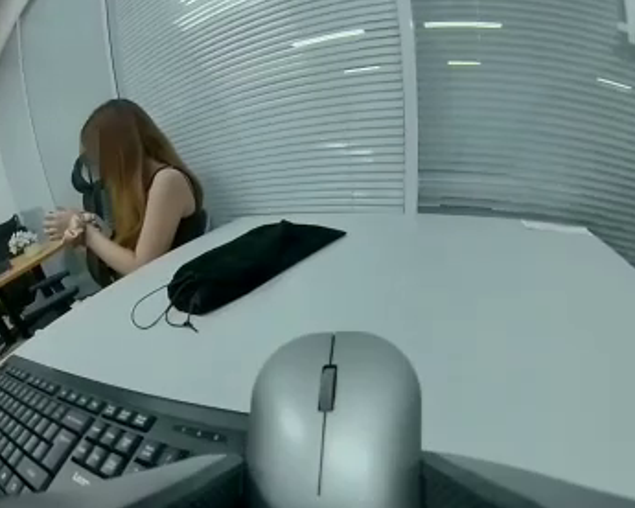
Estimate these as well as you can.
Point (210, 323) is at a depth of 33 cm.
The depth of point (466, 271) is 37 cm.
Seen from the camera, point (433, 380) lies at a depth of 20 cm.
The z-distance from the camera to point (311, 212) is 85 cm.
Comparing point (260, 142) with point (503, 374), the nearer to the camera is point (503, 374).
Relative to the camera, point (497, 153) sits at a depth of 60 cm.
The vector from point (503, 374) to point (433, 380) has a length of 6 cm.
